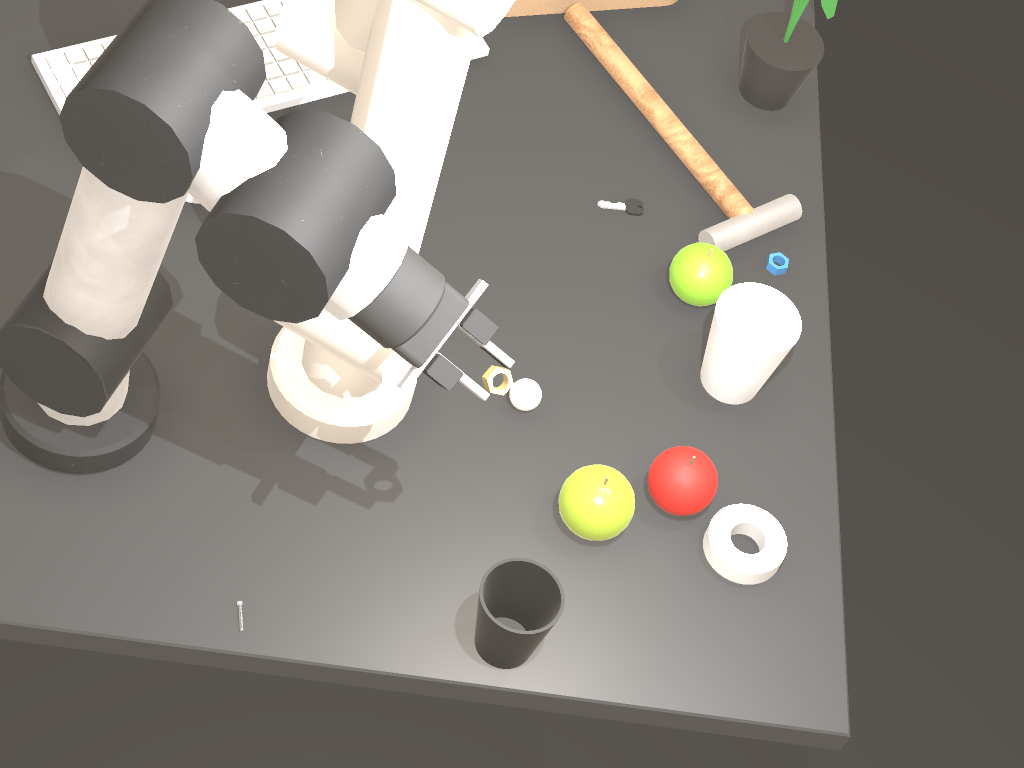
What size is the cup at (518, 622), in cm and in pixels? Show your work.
Physical size ≈ 9.3 cm
Opposite edges: (514, 667), (525, 558)
Apparent size = √((525 − 514)² + (667 − 558)²) = 110 px
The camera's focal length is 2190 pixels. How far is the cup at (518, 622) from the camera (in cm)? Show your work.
Distance from the camera = focal length × physical size ÷ apparent size = 2190 × 9.3 ÷ 110 = 185.2 cm
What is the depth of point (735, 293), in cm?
198.6
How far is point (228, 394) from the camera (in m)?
1.923
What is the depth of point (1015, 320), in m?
3.432
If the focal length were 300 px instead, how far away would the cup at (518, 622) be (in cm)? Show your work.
Distance from the camera = focal length × physical size ÷ apparent size = 300 × 9.3 ÷ 110 = 25.4 cm
